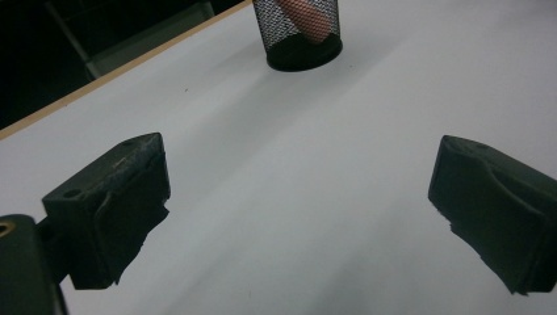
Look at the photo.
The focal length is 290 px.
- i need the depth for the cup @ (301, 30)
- 268 mm.
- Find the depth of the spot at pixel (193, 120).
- Maybe 269 mm.
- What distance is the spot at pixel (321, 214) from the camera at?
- About 165 mm.
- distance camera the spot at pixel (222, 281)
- 149 mm.
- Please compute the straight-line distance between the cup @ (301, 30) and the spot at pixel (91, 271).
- Straight line: 257 mm.
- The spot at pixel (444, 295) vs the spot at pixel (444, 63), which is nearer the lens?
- the spot at pixel (444, 295)
